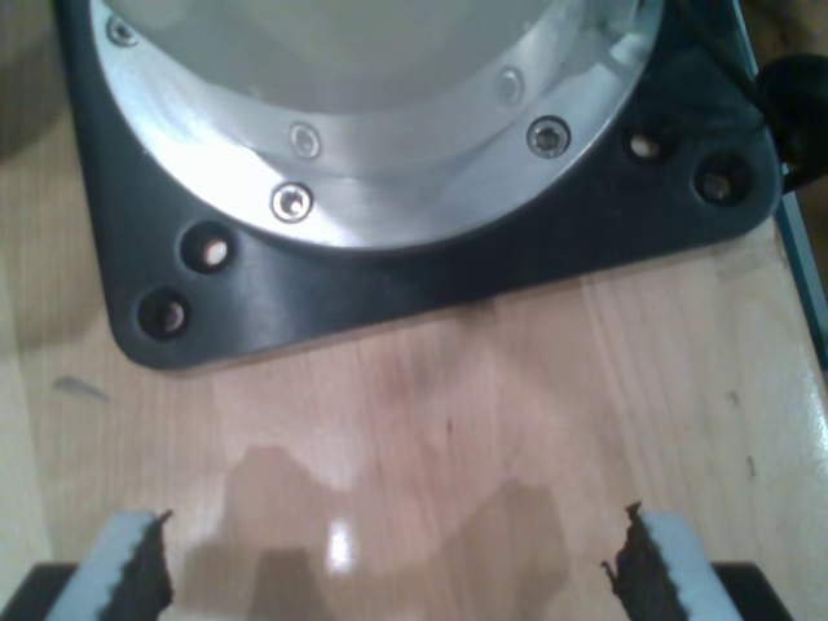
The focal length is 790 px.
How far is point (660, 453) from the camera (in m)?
0.164
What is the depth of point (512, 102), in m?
0.155
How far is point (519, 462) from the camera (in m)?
0.166
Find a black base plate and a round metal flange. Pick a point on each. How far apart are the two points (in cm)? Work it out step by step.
Black base plate: pixel (619, 210), depth ≈ 16.5 cm
Round metal flange: pixel (423, 168), depth ≈ 15.8 cm
Difference across the image ≈ 4.1 cm
Depth difference = 16.5 − 15.8 = 0.7 cm
Distance = √(difference across the image² + depth difference²) = √(4.1² + 0.7²) = 4.2 cm
